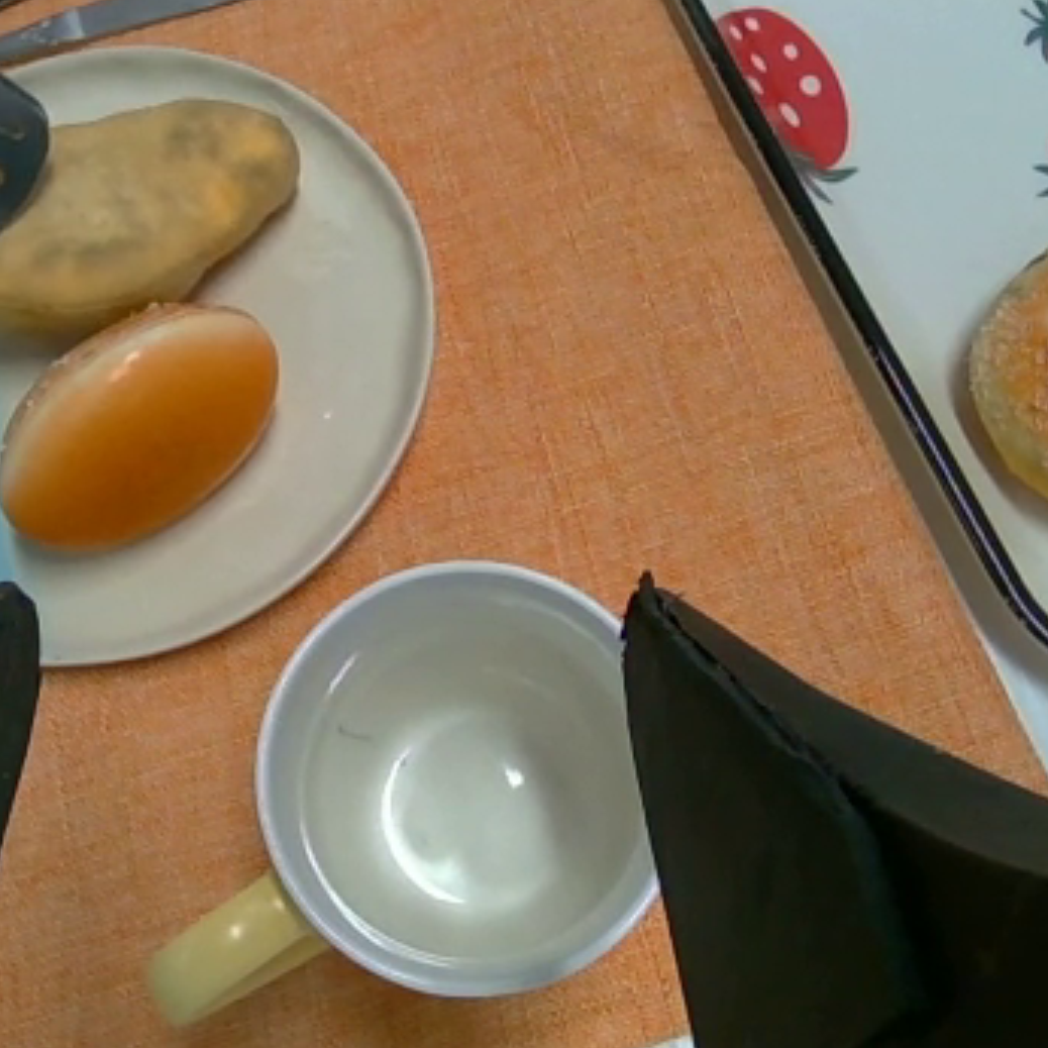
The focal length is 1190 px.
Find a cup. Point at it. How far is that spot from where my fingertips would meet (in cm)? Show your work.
Where the fingertips would meet: pixel (329, 616), depth ≈ 14.9 cm
Cup: pixel (455, 786), depth ≈ 31.2 cm
Ahead = object depth − fingertip depth = 31.2 − 14.9 = 16.3 cm
Right of the fingertips ≈ 2.6 cm
Down from the fingertips ≈ 6.3 cm
Straight-line distance = √(ahead² + right² + down²) = √(16.3² + 2.6² + 6.3²) = 17.7 cm
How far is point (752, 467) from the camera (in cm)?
33.5
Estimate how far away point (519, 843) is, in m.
0.306
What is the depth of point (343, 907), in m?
0.230
